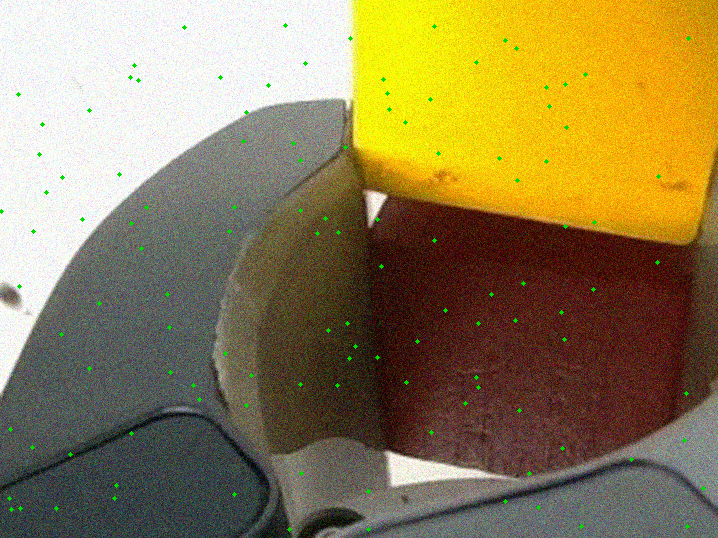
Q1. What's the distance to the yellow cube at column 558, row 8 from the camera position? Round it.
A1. ~9cm

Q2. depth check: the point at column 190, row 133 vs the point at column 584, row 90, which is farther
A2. the point at column 190, row 133

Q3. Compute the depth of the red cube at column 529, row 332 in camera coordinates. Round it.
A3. ~11cm

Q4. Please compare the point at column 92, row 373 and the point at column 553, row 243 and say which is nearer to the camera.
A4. the point at column 92, row 373

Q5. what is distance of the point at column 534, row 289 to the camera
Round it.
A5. ~11cm

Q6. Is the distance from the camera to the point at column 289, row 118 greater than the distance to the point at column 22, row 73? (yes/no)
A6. no

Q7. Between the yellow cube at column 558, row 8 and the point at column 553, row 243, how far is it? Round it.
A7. ~3cm

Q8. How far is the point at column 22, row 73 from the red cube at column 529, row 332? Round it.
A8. ~18cm

